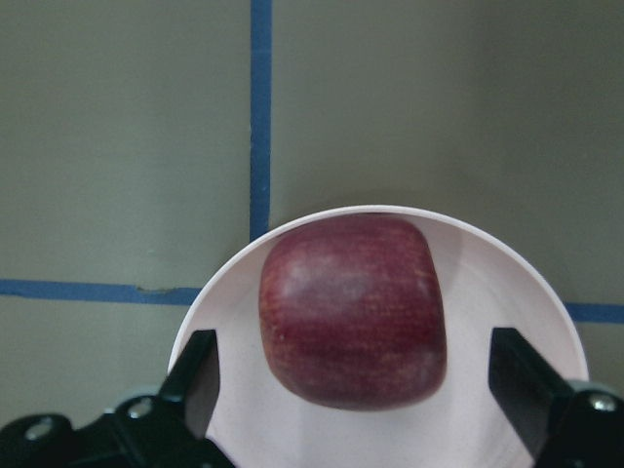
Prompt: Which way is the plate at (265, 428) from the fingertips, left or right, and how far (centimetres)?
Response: 4.1 centimetres left

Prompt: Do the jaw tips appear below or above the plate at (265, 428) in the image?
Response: above

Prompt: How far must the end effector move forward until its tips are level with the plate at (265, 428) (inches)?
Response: 2.5 inches

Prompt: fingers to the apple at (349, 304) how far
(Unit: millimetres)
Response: 18 millimetres

